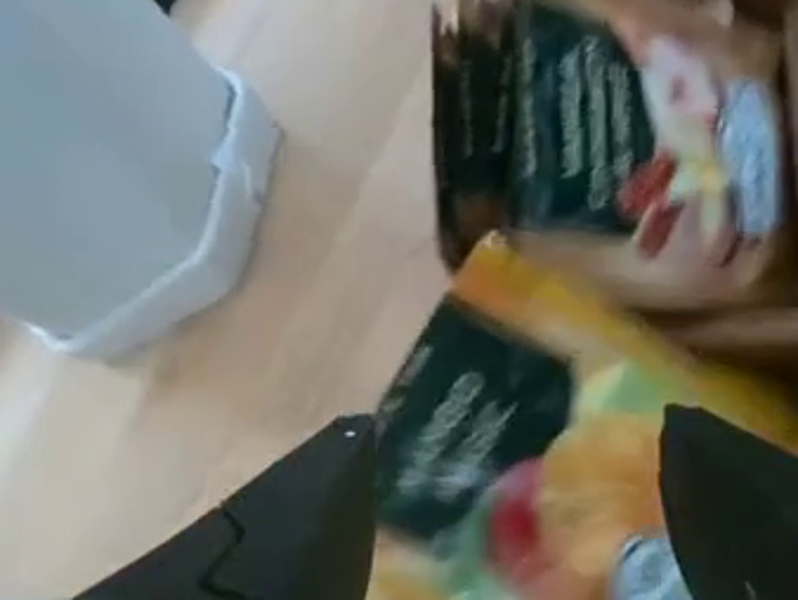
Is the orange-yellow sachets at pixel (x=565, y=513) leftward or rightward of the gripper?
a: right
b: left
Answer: a
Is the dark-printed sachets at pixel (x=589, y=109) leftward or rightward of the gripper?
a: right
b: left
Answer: a
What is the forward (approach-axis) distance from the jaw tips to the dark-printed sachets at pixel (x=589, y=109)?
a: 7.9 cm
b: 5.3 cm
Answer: b
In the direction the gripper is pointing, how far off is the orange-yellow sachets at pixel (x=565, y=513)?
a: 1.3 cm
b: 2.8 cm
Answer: a
